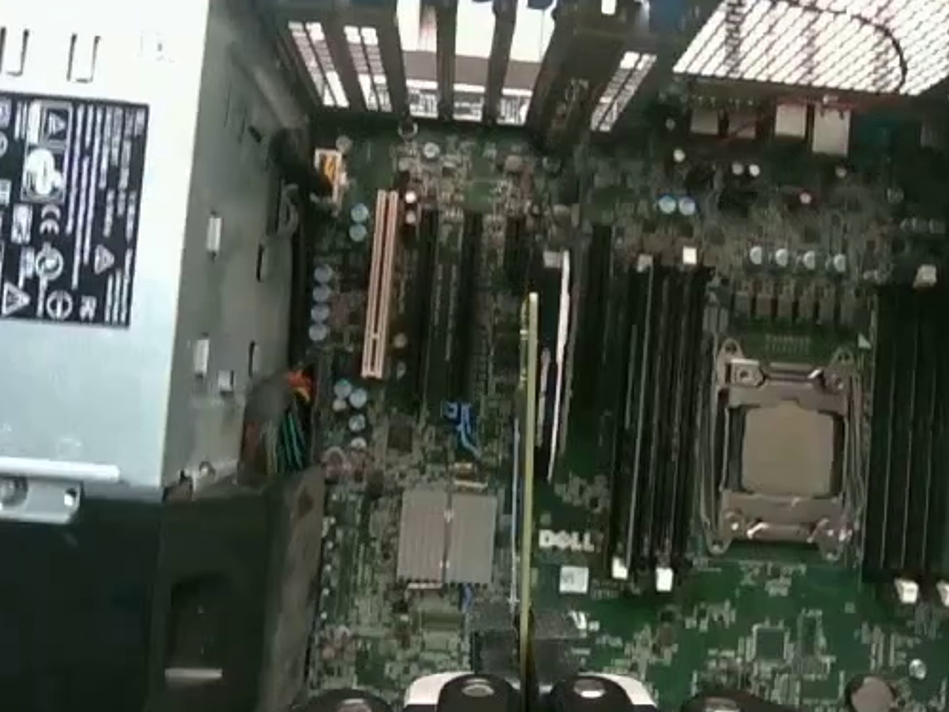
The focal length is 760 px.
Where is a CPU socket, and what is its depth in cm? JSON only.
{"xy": [784, 483], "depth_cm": 35.5}
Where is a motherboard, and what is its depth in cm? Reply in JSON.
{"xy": [608, 378], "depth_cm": 36.1}
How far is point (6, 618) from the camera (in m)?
0.205
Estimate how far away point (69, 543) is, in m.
0.207
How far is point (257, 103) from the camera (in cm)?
27.2
